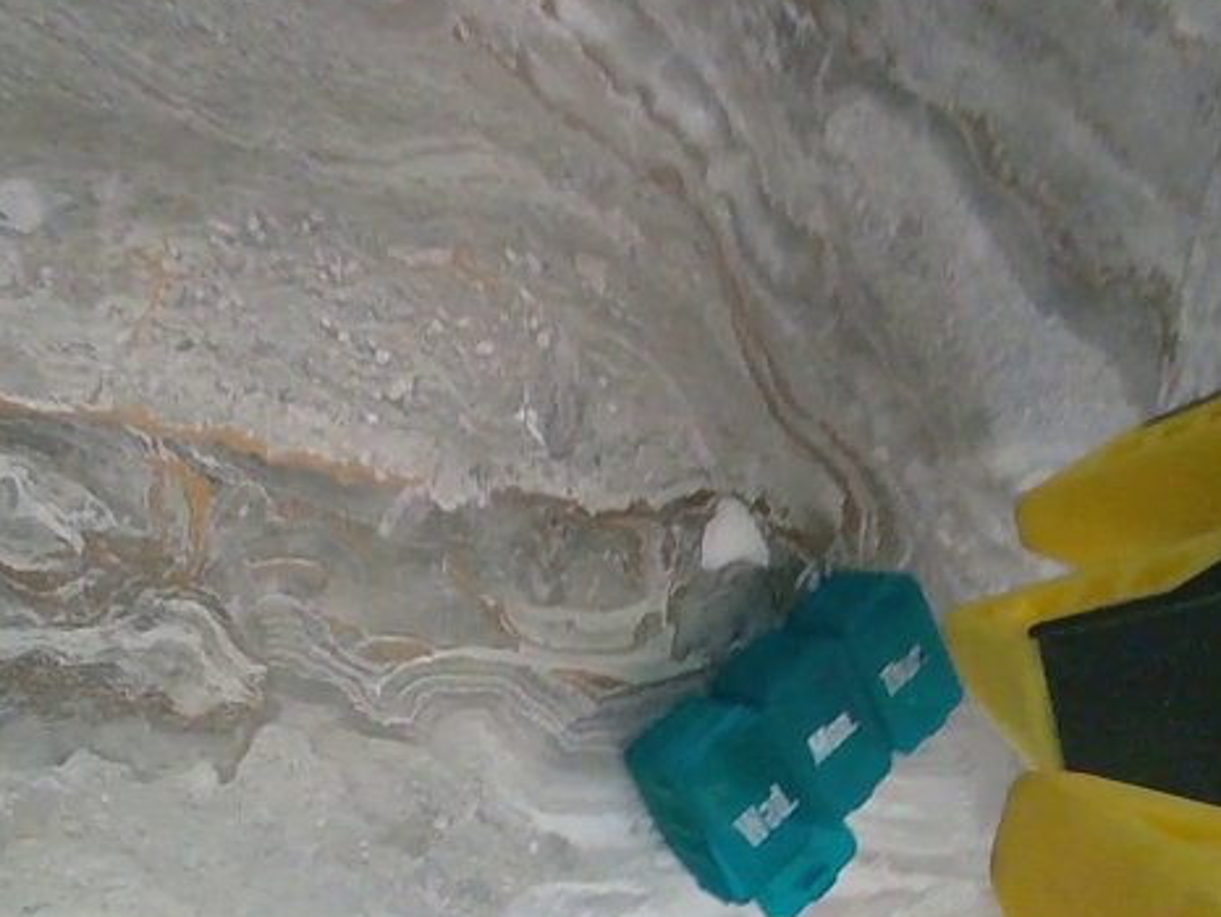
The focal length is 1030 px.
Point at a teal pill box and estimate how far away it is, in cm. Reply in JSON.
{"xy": [789, 766], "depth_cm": 22.9}
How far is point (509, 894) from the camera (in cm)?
22.8
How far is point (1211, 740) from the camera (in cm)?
17.1
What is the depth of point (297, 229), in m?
0.213
